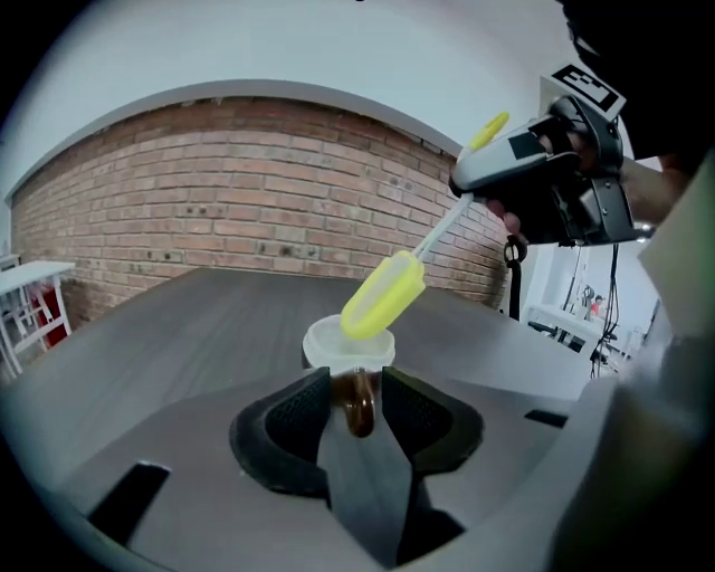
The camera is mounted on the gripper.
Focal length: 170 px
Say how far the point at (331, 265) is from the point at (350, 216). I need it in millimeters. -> The actual distance between the point at (331, 265) and the point at (350, 216) is close to 207 millimetres.
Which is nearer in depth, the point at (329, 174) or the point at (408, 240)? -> Comparing the point at (329, 174) with the point at (408, 240), the nearer to the camera is the point at (329, 174).
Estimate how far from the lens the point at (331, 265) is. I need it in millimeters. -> The range from the camera to the point at (331, 265) is 657 millimetres.
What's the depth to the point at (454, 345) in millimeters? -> The point at (454, 345) sits 297 millimetres from the camera.
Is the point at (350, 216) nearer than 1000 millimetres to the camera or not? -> Yep
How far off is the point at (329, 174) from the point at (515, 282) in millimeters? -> The 3D distance between the point at (515, 282) and the point at (329, 174) comes to 1060 millimetres.
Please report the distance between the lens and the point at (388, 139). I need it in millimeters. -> In this image, the depth of the point at (388, 139) is roughly 571 millimetres.
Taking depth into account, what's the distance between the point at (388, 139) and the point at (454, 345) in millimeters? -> The point at (388, 139) and the point at (454, 345) are 785 millimetres apart.
